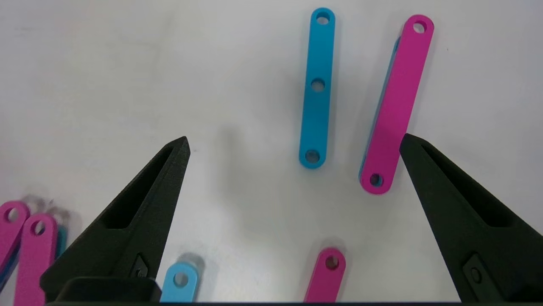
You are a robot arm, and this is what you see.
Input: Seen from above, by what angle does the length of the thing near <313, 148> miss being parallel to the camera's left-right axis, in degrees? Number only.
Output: 84
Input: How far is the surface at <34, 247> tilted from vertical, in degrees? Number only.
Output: 87
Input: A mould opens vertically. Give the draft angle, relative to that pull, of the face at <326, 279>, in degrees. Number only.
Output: 88
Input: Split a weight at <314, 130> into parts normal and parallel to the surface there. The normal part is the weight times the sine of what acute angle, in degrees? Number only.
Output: 88
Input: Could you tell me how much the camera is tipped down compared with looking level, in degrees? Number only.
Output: 80
